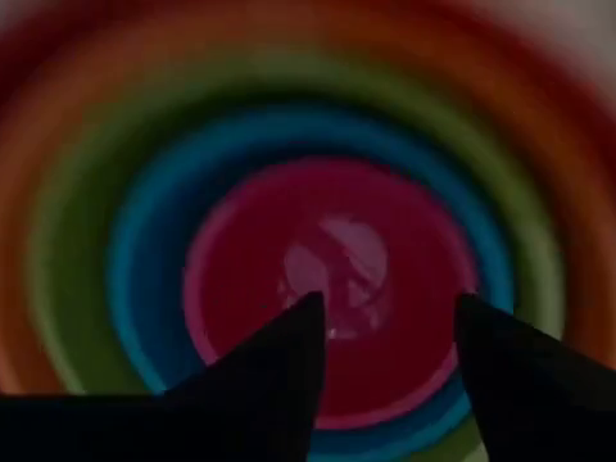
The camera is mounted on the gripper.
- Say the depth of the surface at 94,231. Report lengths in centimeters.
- 17.0 cm
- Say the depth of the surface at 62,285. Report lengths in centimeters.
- 16.7 cm
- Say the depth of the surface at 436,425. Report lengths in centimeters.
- 16.5 cm
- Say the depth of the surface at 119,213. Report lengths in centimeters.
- 17.3 cm
